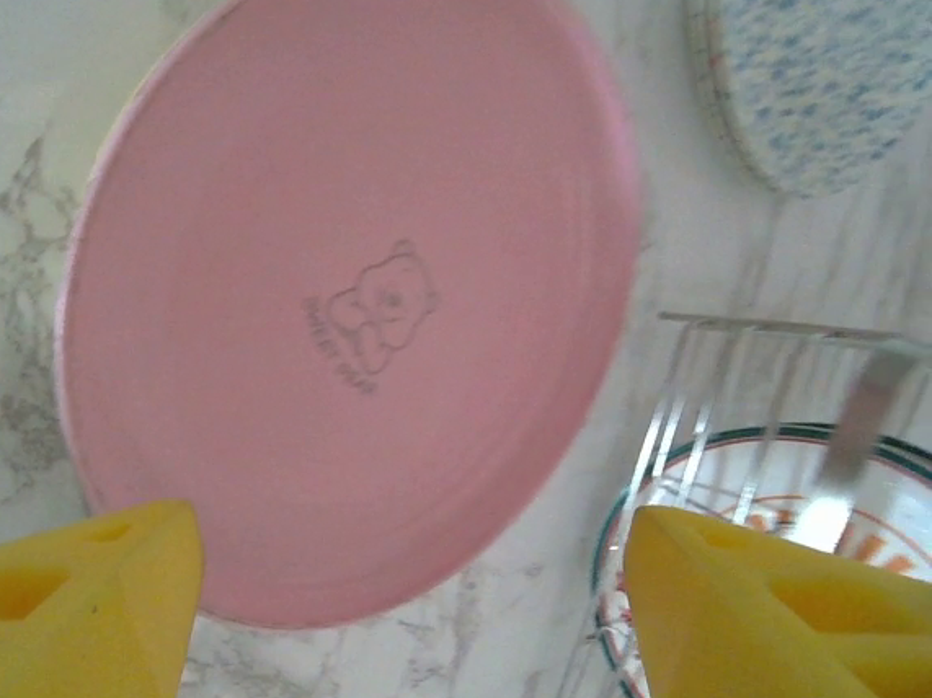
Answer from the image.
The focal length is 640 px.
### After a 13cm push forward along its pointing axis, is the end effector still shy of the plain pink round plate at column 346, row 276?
no

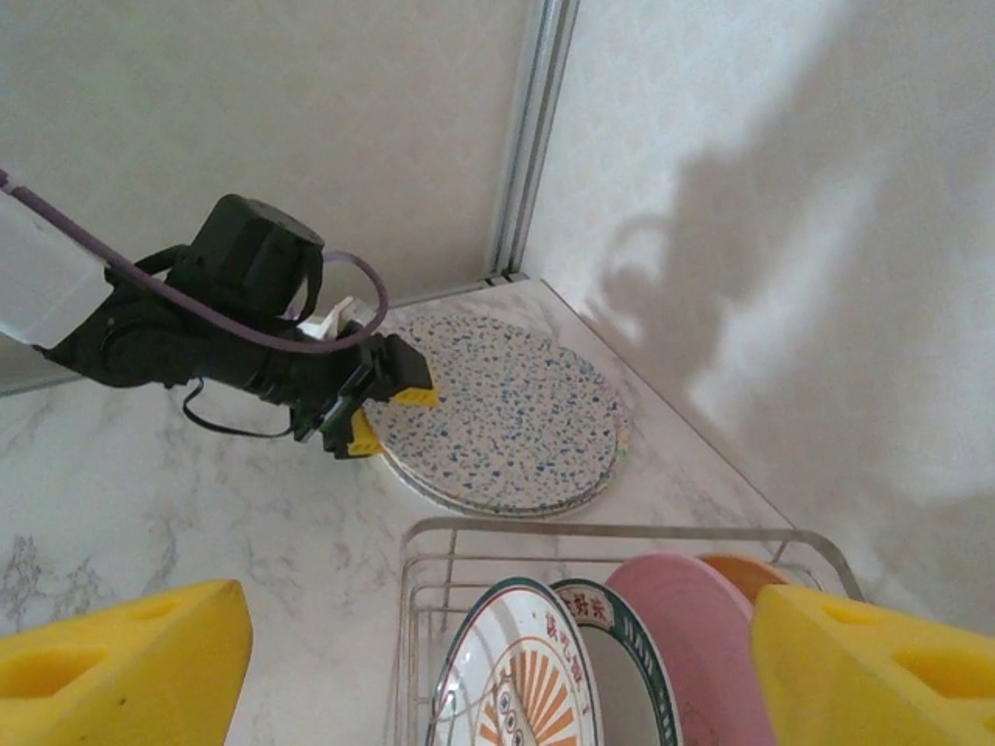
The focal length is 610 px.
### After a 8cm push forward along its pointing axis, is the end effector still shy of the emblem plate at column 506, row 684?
yes

